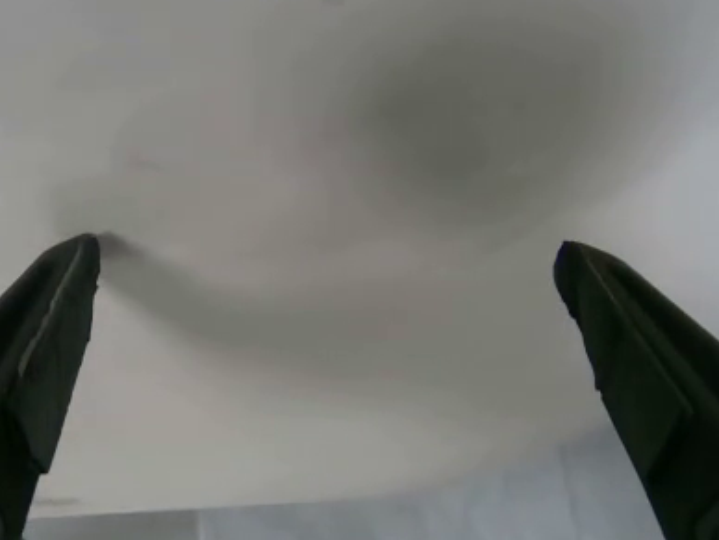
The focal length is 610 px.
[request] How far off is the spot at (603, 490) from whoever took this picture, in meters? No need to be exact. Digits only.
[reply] 0.66
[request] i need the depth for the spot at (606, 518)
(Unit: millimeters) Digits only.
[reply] 652
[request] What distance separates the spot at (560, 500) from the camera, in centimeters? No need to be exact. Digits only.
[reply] 68
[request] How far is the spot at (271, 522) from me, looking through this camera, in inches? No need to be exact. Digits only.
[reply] 35
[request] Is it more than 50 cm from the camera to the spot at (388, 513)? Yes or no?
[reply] yes
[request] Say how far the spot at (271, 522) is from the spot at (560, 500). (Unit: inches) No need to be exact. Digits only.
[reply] 17
